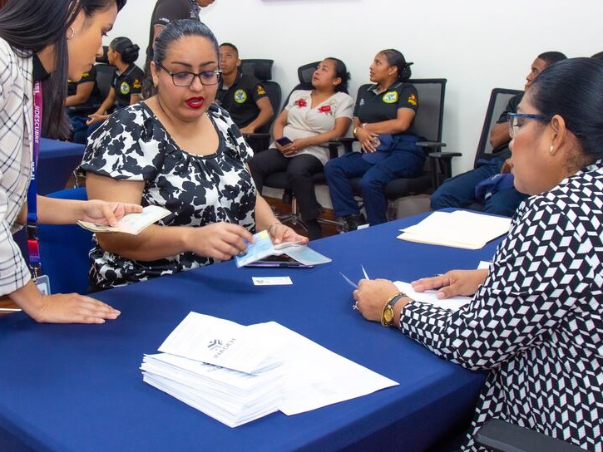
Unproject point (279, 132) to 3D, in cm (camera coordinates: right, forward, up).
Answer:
(-15, 539, 63)

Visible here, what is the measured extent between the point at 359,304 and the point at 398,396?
37cm

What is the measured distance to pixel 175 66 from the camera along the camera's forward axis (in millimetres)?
2036

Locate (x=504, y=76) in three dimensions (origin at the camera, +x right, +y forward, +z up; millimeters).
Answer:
(1174, 4713, 866)

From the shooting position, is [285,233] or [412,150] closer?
[285,233]

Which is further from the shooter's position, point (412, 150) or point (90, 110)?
point (90, 110)

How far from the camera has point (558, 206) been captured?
1305 millimetres

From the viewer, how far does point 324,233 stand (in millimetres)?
5382

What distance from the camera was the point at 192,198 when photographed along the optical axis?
2056 mm

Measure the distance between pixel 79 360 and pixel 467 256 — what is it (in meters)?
1.11

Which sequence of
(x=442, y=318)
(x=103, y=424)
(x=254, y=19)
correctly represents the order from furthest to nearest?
(x=254, y=19)
(x=442, y=318)
(x=103, y=424)

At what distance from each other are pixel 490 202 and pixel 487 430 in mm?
2908

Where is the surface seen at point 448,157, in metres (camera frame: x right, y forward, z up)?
(0.81, 4.45, 0.38)

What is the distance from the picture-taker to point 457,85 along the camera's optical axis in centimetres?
494

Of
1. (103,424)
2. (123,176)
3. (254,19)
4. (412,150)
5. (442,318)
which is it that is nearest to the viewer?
(103,424)

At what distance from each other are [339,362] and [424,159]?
3.53 meters

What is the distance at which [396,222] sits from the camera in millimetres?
2478

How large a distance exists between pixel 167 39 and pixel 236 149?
366 millimetres

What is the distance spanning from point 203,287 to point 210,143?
545mm

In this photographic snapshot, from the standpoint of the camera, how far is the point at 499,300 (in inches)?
52.1

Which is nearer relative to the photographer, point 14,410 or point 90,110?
point 14,410

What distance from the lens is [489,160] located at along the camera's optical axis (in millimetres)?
4396

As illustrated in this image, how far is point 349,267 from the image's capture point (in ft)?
6.44
